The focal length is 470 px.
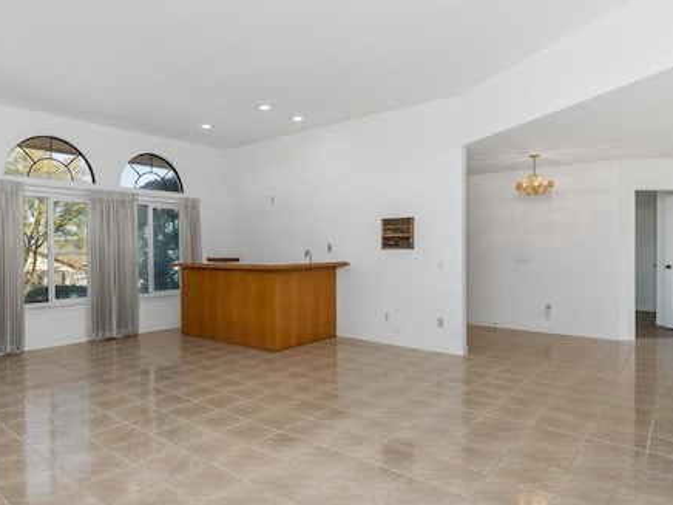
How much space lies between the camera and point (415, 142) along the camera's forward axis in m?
6.30

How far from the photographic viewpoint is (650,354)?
6.29 m

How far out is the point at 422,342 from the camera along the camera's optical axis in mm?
6272

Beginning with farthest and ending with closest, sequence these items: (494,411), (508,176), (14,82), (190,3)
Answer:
(508,176), (14,82), (494,411), (190,3)

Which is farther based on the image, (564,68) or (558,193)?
(558,193)

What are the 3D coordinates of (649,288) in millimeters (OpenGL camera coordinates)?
(6161, -699, -10318)

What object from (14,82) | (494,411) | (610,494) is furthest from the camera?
(14,82)

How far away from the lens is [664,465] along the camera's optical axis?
10.3 ft

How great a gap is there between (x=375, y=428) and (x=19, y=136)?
5.67 metres

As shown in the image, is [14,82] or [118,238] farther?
[118,238]

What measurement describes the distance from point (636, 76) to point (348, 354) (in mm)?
3932

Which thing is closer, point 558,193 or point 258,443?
point 258,443

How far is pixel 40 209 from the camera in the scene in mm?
5941

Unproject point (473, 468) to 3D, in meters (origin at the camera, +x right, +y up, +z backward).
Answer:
(0.79, -1.29, -2.96)

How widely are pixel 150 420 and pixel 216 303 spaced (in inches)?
127

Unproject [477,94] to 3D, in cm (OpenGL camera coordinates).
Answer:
(157, 180, -556)

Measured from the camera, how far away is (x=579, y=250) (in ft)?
24.6

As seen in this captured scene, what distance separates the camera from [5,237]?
537 cm

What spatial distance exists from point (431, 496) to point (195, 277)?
5.13 m

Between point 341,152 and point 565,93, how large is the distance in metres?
3.35

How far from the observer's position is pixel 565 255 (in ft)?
25.0

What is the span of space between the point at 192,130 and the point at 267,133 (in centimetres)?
121

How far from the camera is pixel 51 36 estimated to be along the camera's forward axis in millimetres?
3703
